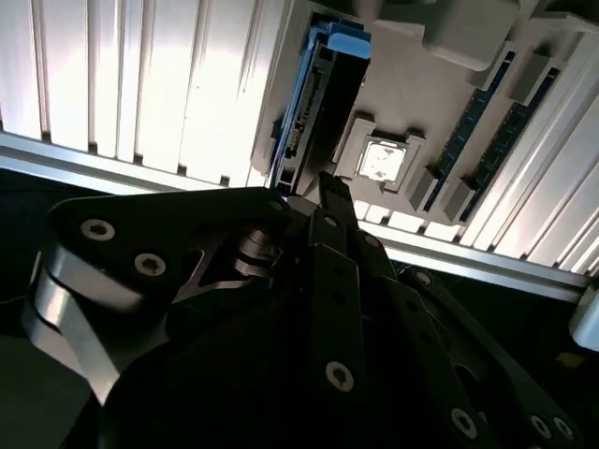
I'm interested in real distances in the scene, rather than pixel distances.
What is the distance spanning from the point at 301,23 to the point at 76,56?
0.18 meters

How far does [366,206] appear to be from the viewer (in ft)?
1.17

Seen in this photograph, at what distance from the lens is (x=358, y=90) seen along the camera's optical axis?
0.15m

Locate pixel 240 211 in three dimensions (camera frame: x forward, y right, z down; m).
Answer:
(0.107, -0.017, -0.003)

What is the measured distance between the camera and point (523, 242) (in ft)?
1.24

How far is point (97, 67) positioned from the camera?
293 mm

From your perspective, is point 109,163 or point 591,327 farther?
point 591,327

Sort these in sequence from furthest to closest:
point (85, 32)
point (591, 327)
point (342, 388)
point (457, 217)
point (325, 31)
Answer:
point (591, 327) → point (457, 217) → point (85, 32) → point (325, 31) → point (342, 388)

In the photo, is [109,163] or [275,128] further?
[109,163]

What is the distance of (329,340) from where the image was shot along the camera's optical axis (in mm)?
73

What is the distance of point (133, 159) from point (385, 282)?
298mm

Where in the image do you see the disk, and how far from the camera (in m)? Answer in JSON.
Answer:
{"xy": [316, 103], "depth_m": 0.157}

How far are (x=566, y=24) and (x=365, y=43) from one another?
0.21 m

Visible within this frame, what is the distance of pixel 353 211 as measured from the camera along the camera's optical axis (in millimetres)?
141

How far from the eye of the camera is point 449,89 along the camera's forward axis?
0.969 feet

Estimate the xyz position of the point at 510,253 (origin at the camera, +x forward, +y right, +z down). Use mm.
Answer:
(386, 223, 33)

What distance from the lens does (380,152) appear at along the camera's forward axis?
1.015ft

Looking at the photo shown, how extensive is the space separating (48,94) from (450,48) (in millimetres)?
312
